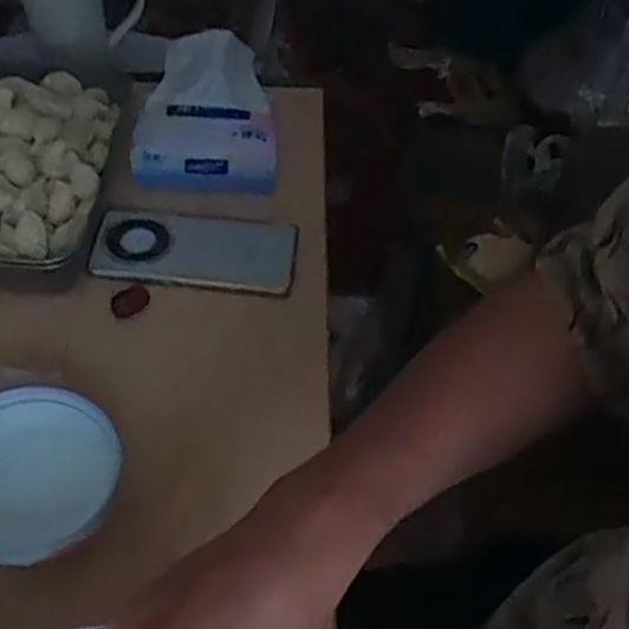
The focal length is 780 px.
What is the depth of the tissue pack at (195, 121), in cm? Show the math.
Edge pixels: (206, 30), (206, 189)
True size across the line of sight ≈ 14.1 cm
Size in the image = 189 - 30 = 159 px
Depth = focal length · true size / size in the image = 780 · 14.1 / 159 = 69.2 cm
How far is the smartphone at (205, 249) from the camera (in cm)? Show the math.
Edge pixels: (94, 241), (295, 262)
True size across the line of sight ≈ 16.6 cm
Size in the image = √((295 - 94)² + (262 - 241)²) = 202 px
Depth = focal length · true size / size in the image = 780 · 16.6 / 202 = 64.1 cm
